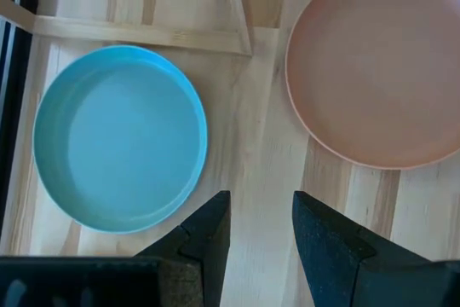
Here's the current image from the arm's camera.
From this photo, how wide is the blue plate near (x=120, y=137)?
0.187 metres.

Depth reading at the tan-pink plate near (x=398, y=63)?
0.257 metres.

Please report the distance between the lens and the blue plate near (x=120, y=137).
0.292 metres.

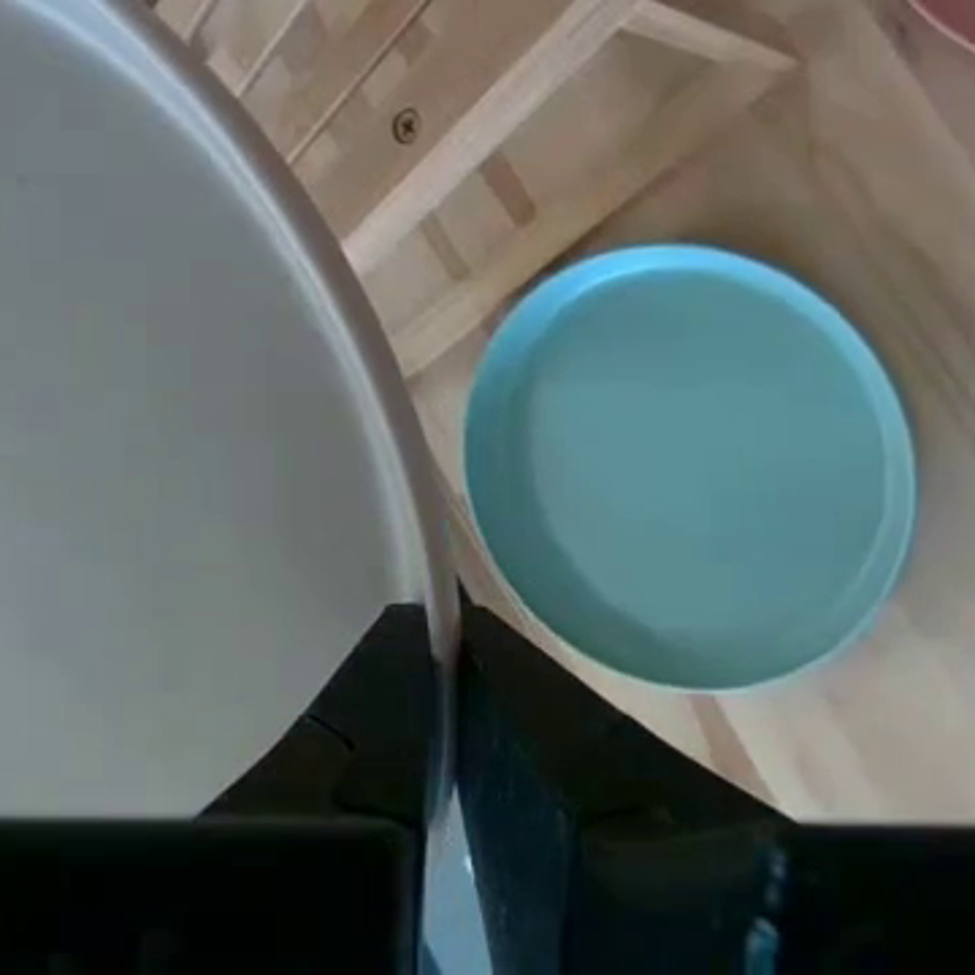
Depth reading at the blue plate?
0.367 metres.

